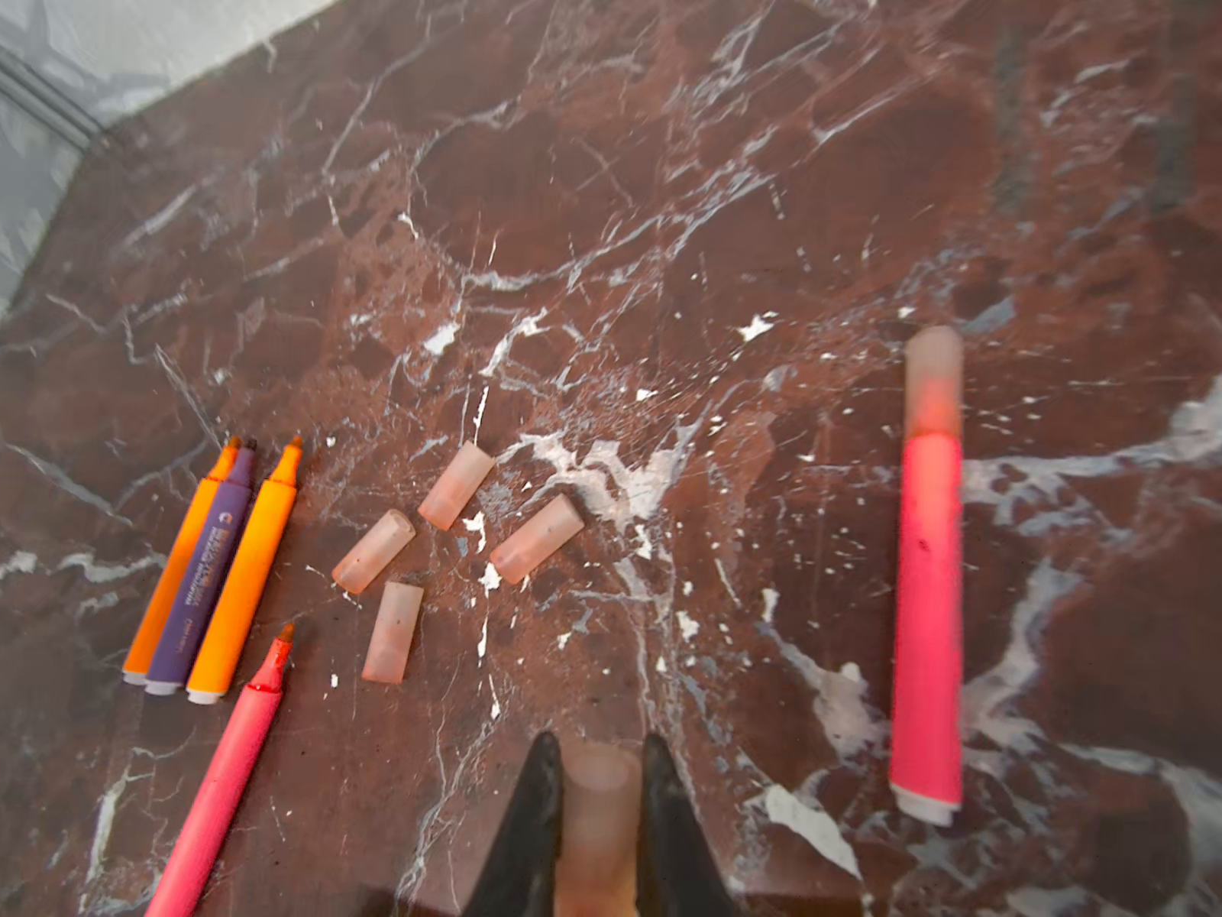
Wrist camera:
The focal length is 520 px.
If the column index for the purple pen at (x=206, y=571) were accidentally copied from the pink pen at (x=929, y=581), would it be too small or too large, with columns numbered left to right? too large
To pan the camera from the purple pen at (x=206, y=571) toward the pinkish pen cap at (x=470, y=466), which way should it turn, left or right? right
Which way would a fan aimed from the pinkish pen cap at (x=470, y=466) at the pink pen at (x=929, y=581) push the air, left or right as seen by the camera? right
